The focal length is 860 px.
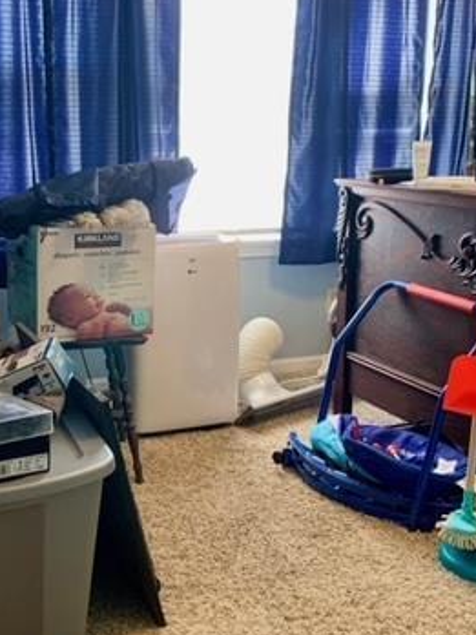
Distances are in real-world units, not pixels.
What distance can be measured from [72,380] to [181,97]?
1.75 metres

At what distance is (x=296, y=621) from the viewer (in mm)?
1958

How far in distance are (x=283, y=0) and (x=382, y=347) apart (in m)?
1.58

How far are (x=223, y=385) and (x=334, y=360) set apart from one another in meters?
0.46

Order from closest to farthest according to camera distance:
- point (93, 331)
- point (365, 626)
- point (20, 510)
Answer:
point (20, 510)
point (365, 626)
point (93, 331)

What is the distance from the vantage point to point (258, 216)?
3612 millimetres

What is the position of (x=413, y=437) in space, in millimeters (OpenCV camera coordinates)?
(507, 345, 2589)

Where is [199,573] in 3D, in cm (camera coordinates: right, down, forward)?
(-10, 61, 212)

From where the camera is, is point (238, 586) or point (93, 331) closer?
point (238, 586)

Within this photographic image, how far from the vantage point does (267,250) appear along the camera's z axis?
11.6 ft

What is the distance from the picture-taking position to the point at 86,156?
9.84 ft

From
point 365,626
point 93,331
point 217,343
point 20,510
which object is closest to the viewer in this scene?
point 20,510

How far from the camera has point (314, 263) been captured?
3558mm

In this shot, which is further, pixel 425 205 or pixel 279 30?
pixel 279 30

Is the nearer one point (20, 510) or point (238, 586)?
point (20, 510)

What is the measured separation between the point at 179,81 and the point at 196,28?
0.33m

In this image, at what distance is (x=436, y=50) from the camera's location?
3574 millimetres

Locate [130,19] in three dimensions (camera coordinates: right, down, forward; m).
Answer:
(-0.38, -1.06, 2.96)

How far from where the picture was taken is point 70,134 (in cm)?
296

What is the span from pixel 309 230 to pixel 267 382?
66cm

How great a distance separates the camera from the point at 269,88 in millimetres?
3511

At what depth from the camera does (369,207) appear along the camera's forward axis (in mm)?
2807

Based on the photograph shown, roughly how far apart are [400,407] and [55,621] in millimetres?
1353
